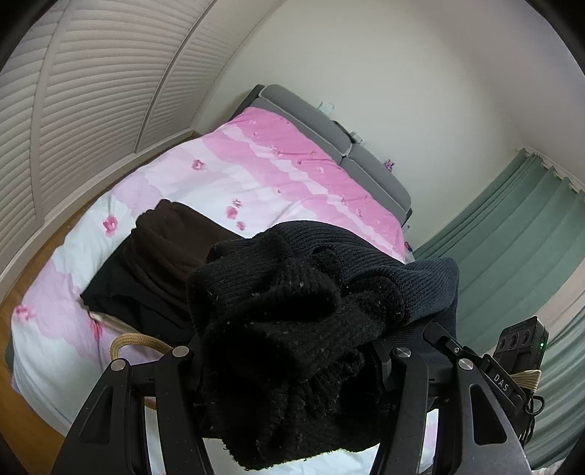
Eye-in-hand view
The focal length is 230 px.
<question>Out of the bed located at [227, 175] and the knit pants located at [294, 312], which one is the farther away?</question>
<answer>The bed.</answer>
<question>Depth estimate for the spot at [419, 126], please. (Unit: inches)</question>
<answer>71.3 inches.</answer>
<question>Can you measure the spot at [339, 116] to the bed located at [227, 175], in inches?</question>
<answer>61.2 inches.</answer>
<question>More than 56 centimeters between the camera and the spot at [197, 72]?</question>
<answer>Yes.</answer>
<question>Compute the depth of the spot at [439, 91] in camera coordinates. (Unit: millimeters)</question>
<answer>1553 millimeters.</answer>
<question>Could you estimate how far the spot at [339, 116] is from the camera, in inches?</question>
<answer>74.5 inches.</answer>
